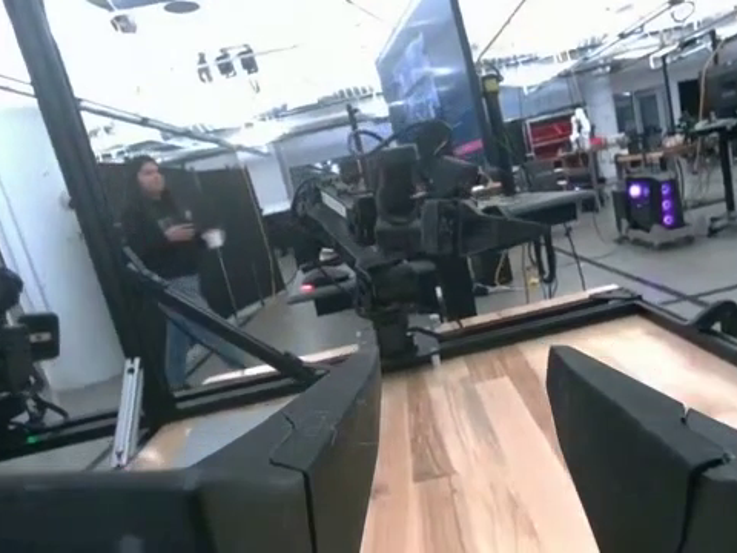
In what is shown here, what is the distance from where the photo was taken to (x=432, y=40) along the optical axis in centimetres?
114.4

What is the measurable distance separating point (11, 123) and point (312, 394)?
4677mm

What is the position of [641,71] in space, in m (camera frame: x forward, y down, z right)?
(4.436, -1.926, 2.556)

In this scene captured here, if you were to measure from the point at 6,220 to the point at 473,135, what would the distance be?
3.907 meters

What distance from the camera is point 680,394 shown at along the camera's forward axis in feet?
1.552

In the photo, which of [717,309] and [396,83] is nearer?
[717,309]

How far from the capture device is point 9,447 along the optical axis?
2.554ft

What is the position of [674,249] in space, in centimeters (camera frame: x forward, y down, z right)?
(411.4, -23.7, 268.3)

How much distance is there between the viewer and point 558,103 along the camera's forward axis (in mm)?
4608

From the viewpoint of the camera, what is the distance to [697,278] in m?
3.299

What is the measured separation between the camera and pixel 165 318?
74.9 cm

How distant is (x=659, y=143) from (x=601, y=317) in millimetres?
4707

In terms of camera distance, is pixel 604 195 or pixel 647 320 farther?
pixel 604 195

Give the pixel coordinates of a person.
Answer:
(155, 215)

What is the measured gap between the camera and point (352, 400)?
0.078 meters

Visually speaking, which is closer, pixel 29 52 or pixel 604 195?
pixel 29 52

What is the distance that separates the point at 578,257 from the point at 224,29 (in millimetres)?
3727

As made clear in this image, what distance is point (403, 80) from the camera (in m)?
1.389
